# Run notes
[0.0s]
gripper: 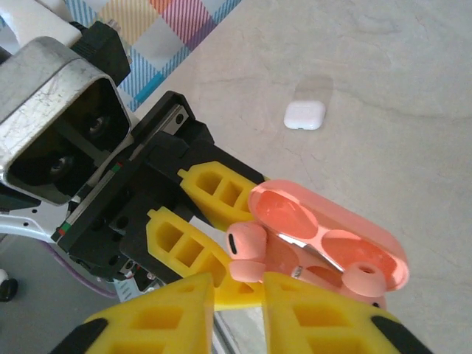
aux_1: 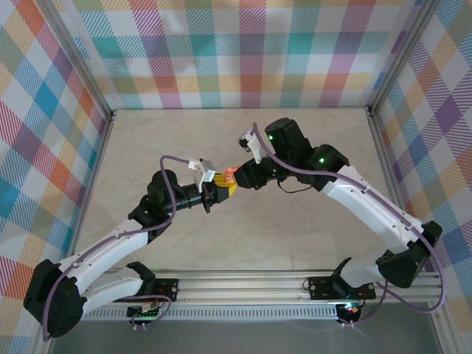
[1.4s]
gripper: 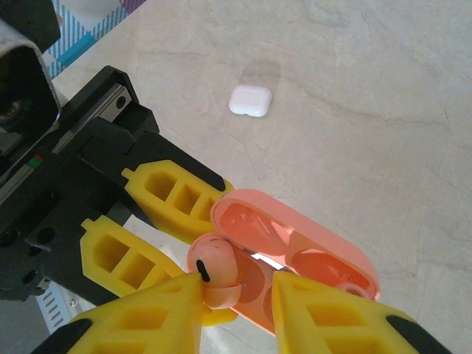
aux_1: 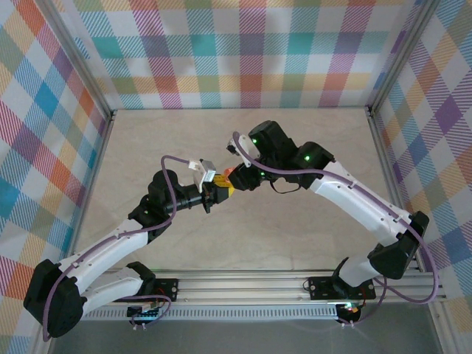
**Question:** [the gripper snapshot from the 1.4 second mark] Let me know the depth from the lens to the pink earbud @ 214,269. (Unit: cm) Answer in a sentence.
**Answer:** Measured from the camera, the pink earbud @ 214,269 is 9.1 centimetres away.

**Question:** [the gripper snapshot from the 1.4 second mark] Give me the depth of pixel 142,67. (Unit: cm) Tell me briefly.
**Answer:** Pixel 142,67 sits 50.3 centimetres from the camera.

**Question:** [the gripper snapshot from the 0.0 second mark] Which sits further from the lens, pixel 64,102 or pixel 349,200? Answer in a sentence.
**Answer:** Comparing how far pixel 349,200 and pixel 64,102 are from the camera, the farther is pixel 349,200.

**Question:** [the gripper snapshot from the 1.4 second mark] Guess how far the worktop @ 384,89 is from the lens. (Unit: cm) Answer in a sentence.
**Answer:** The distance from the camera to the worktop @ 384,89 is 38.7 centimetres.

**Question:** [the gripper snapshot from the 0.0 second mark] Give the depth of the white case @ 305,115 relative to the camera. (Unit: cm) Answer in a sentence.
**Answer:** From the lens, the white case @ 305,115 is about 42.6 centimetres away.

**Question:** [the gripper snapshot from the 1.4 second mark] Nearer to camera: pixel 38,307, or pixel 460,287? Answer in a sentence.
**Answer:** Looking at pixel 38,307 and pixel 460,287, what sits nearer the lens is pixel 460,287.

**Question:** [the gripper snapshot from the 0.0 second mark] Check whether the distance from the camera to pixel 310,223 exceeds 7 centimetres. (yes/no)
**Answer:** yes

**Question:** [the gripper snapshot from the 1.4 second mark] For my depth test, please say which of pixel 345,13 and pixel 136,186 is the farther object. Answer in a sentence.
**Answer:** Checking pixel 345,13 against pixel 136,186, the farther from the camera turns out to be pixel 345,13.

